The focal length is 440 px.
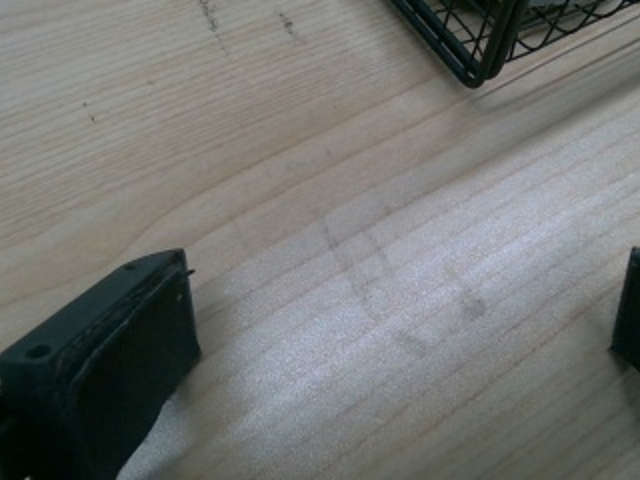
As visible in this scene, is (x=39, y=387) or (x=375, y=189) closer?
(x=39, y=387)

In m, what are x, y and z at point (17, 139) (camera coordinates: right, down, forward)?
(-0.084, -0.028, 0.128)

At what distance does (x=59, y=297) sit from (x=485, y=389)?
0.100 metres

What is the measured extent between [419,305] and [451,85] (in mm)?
67

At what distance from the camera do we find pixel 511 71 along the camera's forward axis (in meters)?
0.123

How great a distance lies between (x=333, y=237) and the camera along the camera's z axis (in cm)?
10.7

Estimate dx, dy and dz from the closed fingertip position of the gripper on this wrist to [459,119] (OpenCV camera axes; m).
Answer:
(0.019, -0.041, 0.006)

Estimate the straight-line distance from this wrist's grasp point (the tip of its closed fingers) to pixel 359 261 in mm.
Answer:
13

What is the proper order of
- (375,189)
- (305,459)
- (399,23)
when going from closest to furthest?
(305,459)
(375,189)
(399,23)

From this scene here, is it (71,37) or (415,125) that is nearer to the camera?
(415,125)

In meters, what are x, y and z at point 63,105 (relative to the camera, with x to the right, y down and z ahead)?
(-0.074, -0.039, 0.132)

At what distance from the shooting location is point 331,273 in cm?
10.4

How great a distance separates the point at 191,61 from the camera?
13.5 cm

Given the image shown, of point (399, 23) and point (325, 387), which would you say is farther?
point (399, 23)

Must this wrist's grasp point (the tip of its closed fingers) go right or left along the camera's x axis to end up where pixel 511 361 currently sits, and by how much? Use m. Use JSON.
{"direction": "right", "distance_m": 0.022}

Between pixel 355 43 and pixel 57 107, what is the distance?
8.9 cm

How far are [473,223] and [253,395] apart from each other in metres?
0.065

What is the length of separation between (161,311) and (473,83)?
9.2cm

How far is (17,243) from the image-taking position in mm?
115

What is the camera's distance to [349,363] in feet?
0.312

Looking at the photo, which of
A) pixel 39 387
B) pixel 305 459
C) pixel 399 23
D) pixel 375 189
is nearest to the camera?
pixel 39 387

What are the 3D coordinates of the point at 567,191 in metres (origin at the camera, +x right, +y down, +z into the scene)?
(0.064, -0.013, 0.107)

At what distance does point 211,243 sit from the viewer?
11.0cm

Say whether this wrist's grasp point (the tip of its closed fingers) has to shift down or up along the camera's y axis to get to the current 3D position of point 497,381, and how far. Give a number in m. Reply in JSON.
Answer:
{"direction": "down", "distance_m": 0.023}

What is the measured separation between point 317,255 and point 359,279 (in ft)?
0.039

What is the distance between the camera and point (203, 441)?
0.301ft

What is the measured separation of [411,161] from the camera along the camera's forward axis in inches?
4.49
